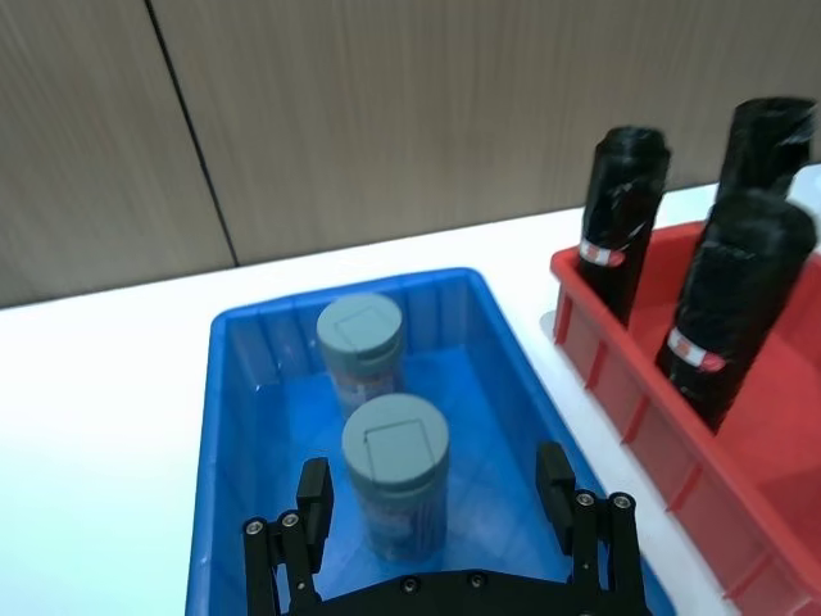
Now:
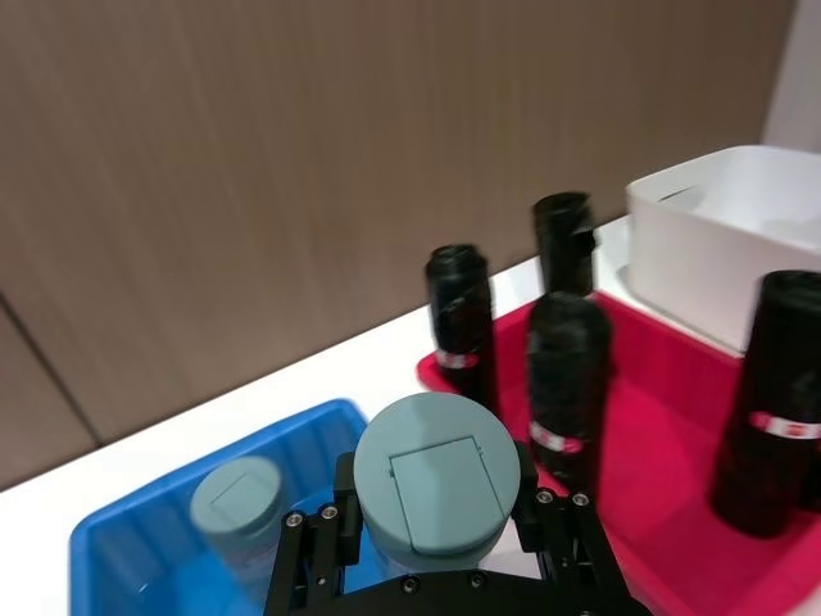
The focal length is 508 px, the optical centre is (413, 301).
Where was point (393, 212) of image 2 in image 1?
[560, 98]
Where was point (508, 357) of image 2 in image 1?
[650, 274]
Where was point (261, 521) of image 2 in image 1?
[377, 351]
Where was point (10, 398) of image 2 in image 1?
[175, 201]
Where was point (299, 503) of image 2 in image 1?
[406, 359]
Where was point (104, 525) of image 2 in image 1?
[239, 321]
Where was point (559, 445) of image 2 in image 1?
[699, 360]
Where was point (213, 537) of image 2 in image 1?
[331, 355]
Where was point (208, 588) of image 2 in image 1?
[312, 404]
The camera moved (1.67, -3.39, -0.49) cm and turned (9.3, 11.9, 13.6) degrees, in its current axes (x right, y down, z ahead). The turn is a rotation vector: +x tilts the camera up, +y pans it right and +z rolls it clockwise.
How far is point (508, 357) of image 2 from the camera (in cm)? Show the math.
Match in image 1: (650, 274)
Lens distortion: small
Without the rotation = (650, 274) rotated by (-9.3, -11.9, -13.6) degrees = (529, 316)
Disparity in y = 316 − 357 = -41 px
Pixels from centre = 316 − 301 = 15 px
Depth = (focal length × move down − pixels from centre × move ahead) / disparity = (508 × (-3.39) − 15 × (-0.49)) / (-41) = (-1722.12 − (-7.35)) / (-41) = -1714.77 / (-41) = 41.8 cm
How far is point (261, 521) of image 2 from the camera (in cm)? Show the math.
Match in image 1: (377, 351)
Lens distortion: small
Without the rotation = (377, 351) rotated by (-9.3, -11.9, -13.6) degrees = (290, 460)
Disparity in y = 460 − 521 = -61 px
Pixels from centre = 460 − 301 = 159 px
Depth = (focal length × move down − pixels from centre × move ahead) / disparity = (508 × (-3.39) − 159 × (-0.49)) / (-61) = (-1722.12 − (-77.91)) / (-61) = -1644.21 / (-61) = 27.0 cm
